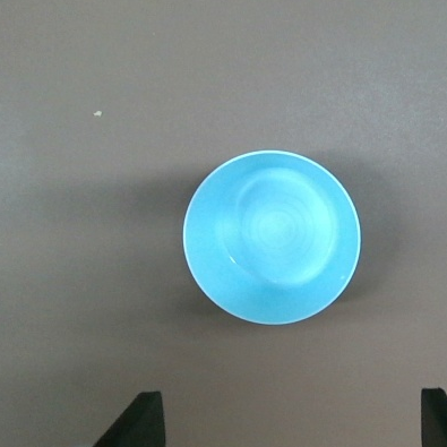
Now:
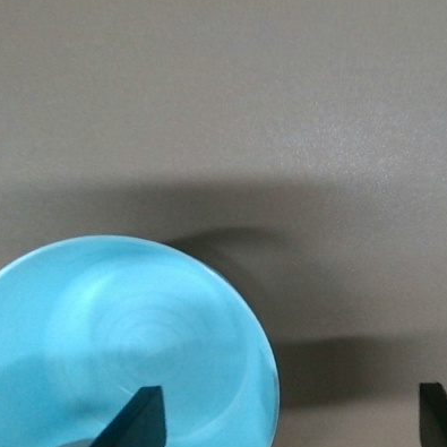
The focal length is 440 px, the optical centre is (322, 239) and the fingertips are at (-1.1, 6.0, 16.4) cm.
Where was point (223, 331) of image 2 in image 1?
[320, 214]
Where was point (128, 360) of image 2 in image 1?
[263, 234]
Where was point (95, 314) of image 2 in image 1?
[243, 206]
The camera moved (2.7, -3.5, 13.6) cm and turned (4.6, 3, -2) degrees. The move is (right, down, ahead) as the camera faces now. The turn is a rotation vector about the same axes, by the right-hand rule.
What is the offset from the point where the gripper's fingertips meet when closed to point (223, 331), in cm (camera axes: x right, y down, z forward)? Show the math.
Match in image 1: (320, 214)
Lens distortion: small
Without the rotation = (320, 214) rotated by (-4.6, -3, 2) degrees = (297, 249)
Disparity in y = 249 - 331 = -82 px
Pixels from centre = 249 - 239 = 10 px
Depth = (focal length * move down - pixels from centre * move ahead) / disparity = (440 * (-3.5) - 10 * 13.6) / (-82) = (-1540 - 136) / (-82) = -1676 / (-82) = 20.4 cm
Right of the camera = (x - centre x) * depth / focal length = (223 - 322) * 20.4 / 440 = -4.6 cm
Down from the camera = (y - centre y) * depth / focal length = (331 - 239) * 20.4 / 440 = 4.3 cm
From the fingertips = (right, down, depth) - fingertips = (-4.6, 4.3, 20.4) - (-1.1, 6.0, 16.4) = (-3.5, -1.7, 4.0) cm
Would the fingertips close on that exact spot? no
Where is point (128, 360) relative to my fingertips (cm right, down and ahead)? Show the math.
Match in image 1: (263, 234)
Lens distortion: small
Without the rotation = (263, 234) rotated by (-4.6, -3, 2) degrees = (239, 267)
Disparity in x = 239 - 128 = 111 px
Pixels from centre = 239 - 322 = -83 px
Depth = (focal length * move right - pixels from centre * move ahead) / disparity = (440 * 2.7 - (-83) * 13.6) / 111 = (1188 - (-1128.8)) / 111 = 2316.8 / 111 = 20.9 cm
Right of the camera = (x - centre x) * depth / focal length = (128 - 322) * 20.9 / 440 = -9.2 cm
Down from the camera = (y - centre y) * depth / focal length = (360 - 239) * 20.9 / 440 = 5.7 cm
From the fingertips = (right, down, depth) - fingertips = (-9.2, 5.7, 20.9) - (-1.1, 6.0, 16.4) = (-8.1, -0.3, 4.5) cm
Would the fingertips close on that exact spot? no
